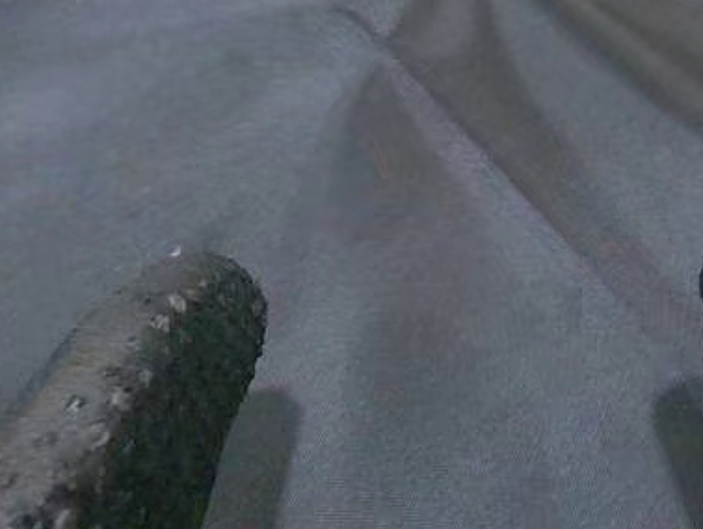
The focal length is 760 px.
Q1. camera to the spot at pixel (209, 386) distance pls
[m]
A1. 0.085

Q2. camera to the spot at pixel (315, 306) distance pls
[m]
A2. 0.143

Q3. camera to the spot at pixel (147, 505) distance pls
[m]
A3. 0.072

